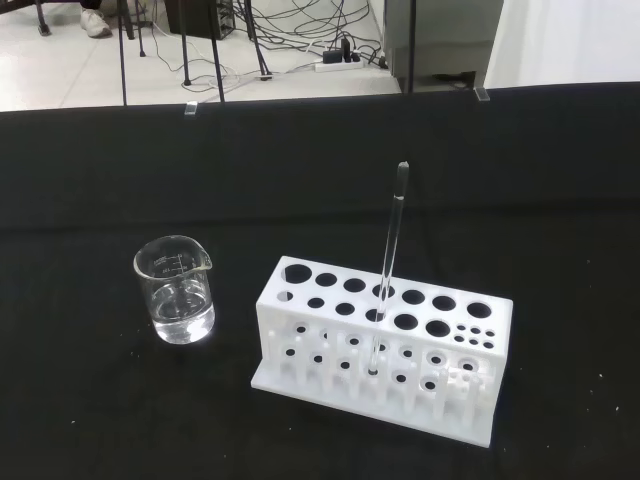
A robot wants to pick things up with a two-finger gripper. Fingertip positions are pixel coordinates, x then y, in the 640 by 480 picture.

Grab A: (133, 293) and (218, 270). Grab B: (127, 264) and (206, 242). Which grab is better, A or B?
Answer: A

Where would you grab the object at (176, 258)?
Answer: [[130, 288], [219, 266]]

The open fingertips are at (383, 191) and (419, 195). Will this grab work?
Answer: Yes

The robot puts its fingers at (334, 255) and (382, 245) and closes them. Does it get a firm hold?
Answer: No

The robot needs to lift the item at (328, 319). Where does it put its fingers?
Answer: [[382, 206], [390, 186]]

